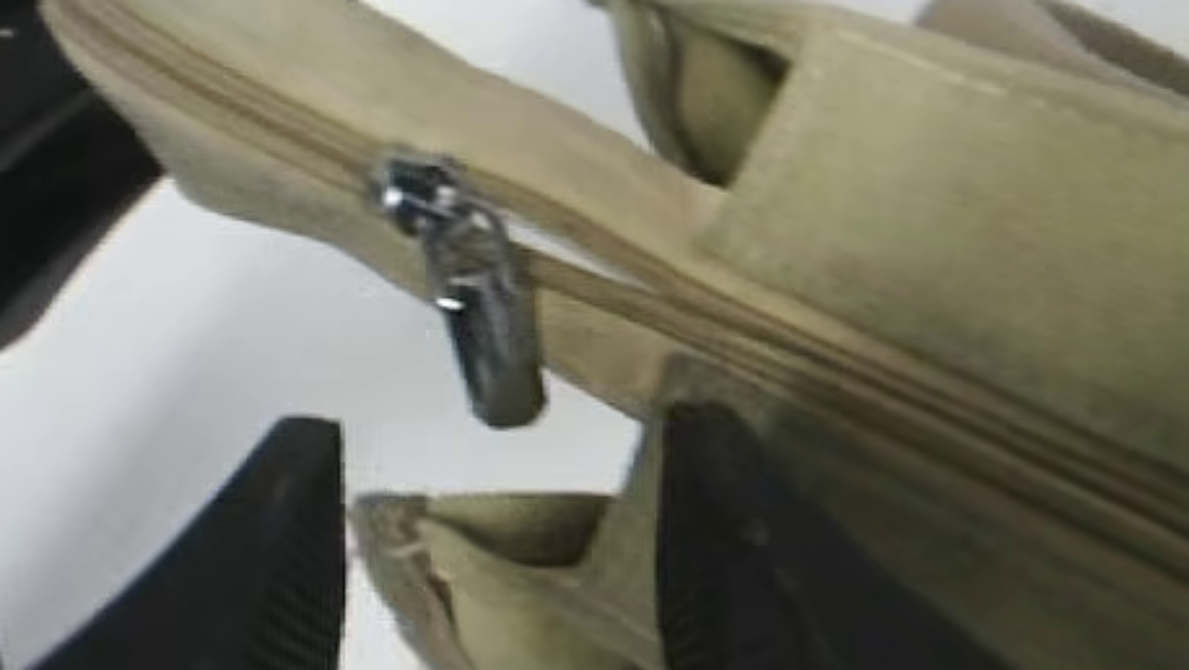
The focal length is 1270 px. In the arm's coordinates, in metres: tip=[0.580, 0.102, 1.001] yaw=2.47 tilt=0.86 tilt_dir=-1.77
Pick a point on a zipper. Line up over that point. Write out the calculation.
Zipper: at (717, 336)
Going straight down, the gripper lands at: (612, 540)
Error right in the picture ≈ 0.016 m
Error up in the picture ≈ 0.020 m
Picture right, in the arm's axes = (cos(yaw), sin(yaw)) = (cos(2.47), sin(2.47)) = (-0.783, 0.622)
Picture up, in the arm's axes = (-sin(yaw), cos(yaw)) = (-0.622, -0.783)
Move = error right × picture right + error up × picture up = 0.016 × (-0.783, 0.622) + 0.020 × (-0.622, -0.783) = (-0.025, -0.006) m
Goal = tip + move = (0.580, 0.102) + (-0.025, -0.006) = (0.555, 0.096) m
Distance to move = √((-0.025)² + (-0.006)²) = 0.026 m
Lined up before moving (within 0.02 m)? 0.026 ≥ 0.02, so no
